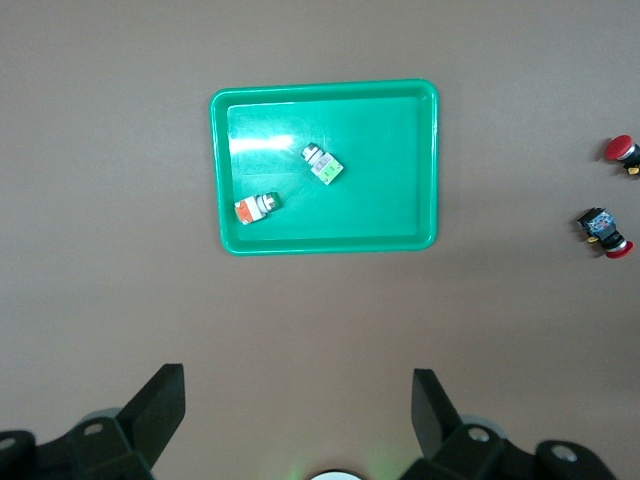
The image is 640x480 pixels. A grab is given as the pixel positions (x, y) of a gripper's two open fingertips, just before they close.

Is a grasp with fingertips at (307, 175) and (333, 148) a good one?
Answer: Yes

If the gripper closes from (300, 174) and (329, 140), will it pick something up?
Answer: Yes

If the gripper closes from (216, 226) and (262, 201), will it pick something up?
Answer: No

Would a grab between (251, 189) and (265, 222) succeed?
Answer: Yes

